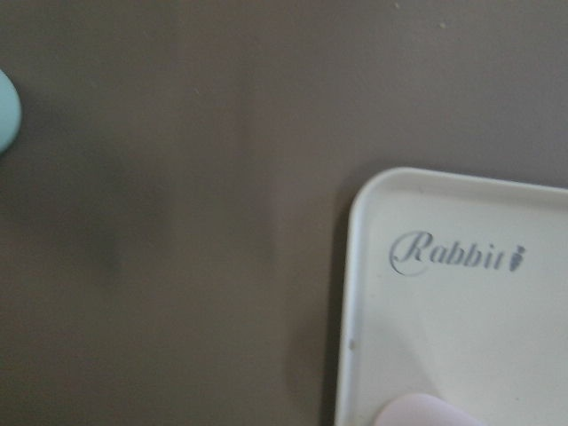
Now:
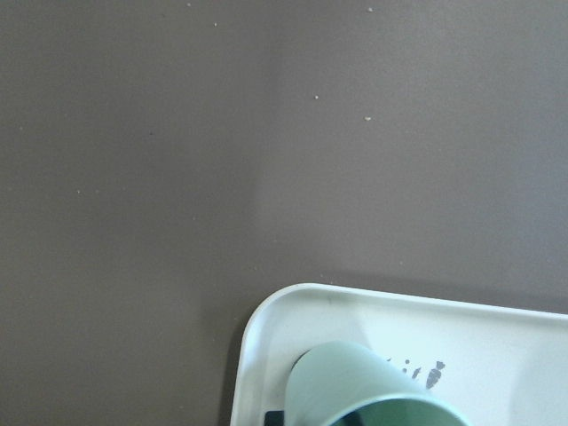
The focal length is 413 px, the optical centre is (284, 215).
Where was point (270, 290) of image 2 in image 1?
[366, 182]
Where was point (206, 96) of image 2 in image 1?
[306, 13]
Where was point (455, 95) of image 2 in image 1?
[520, 11]
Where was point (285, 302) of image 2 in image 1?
[381, 191]
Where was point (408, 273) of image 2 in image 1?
[486, 167]
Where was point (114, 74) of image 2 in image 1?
out of view
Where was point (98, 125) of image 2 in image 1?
[215, 39]
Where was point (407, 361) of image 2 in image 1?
[489, 245]
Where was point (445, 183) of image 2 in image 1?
[515, 88]
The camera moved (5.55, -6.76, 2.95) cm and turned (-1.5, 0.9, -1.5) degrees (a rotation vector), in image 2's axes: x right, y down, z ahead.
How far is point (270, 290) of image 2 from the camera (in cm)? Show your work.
Same point in image 1: (366, 182)
Lens distortion: small
Corrected for the turn = (366, 182) rotated by (1.5, -0.9, 1.5) degrees = (360, 173)
Shift in y = 173 − 290 = -117 px
Pixels from centre = 173 − 215 = -42 px
Depth = (focal length × move down − pixels from centre × move ahead) / shift = (413 × (-6.76) − (-42) × 2.95) / (-117) = (-2791.88 − (-123.9)) / (-117) = -2667.98 / (-117) = 22.8 cm
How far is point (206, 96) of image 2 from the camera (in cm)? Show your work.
Same point in image 1: (306, 13)
Lens distortion: small
Corrected for the turn = (306, 13) rotated by (1.5, -0.9, 1.5) degrees = (305, 0)
Shift in x = 305 − 206 = 99 px
Pixels from centre = 305 − 284 = 21 px
Depth = (focal length × move right − pixels from centre × move ahead) / shift = (413 × 5.55 − 21 × 2.95) / 99 = (2292.15 − 61.95) / 99 = 2230.2 / 99 = 22.5 cm
